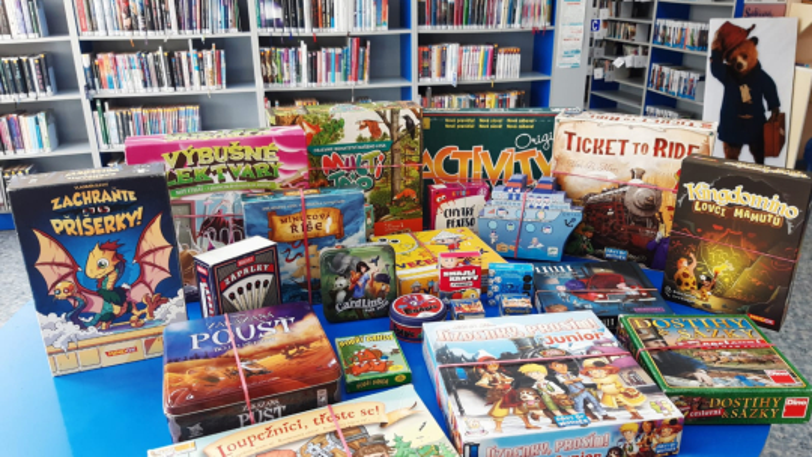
Identify the larger of the game box lid located at column 256, row 354 and the green game box located at column 718, row 369.
A) the game box lid B) the green game box
-> B)
